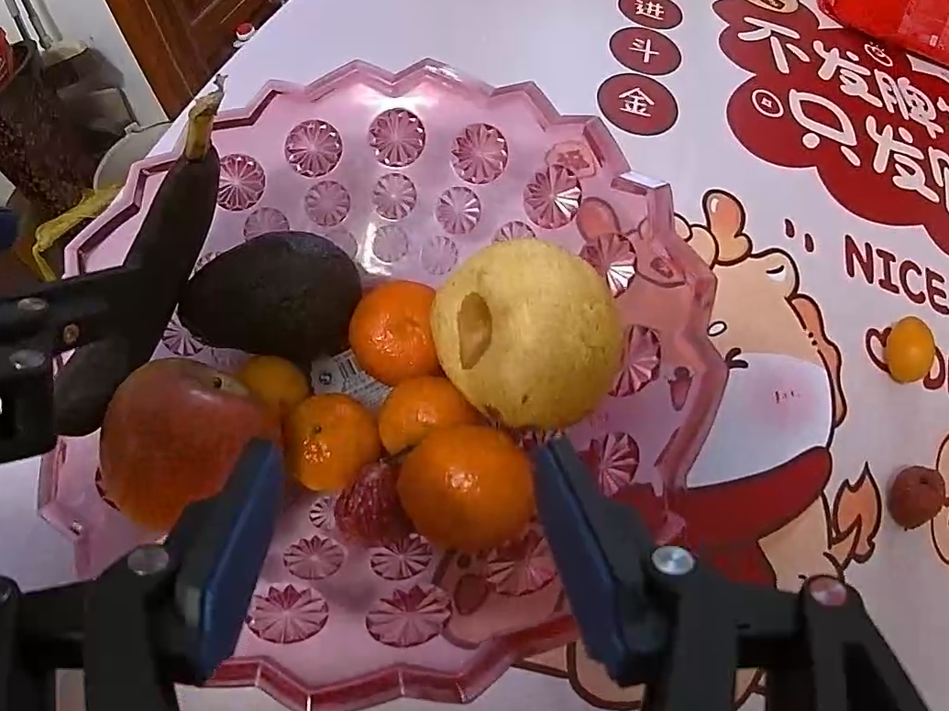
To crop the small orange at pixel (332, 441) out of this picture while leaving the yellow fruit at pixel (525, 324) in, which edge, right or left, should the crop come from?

left

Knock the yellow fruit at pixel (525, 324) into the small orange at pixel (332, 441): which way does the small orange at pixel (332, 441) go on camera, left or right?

left

